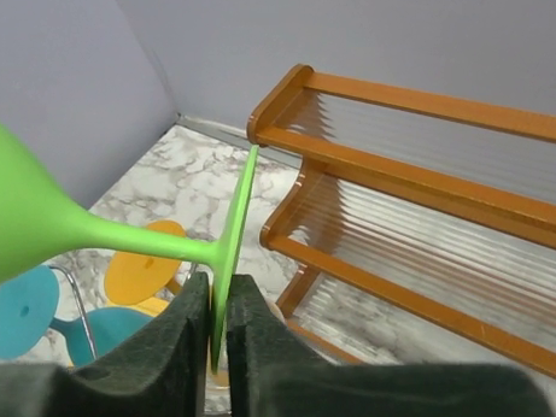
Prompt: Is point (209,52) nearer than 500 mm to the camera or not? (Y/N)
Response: N

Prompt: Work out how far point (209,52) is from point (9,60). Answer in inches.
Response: 13.1 in

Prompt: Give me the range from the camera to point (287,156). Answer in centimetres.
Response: 87.4 cm

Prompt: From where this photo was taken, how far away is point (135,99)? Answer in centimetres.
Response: 97.5 cm

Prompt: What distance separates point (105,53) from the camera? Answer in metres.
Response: 0.890 m

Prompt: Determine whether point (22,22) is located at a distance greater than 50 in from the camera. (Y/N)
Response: N

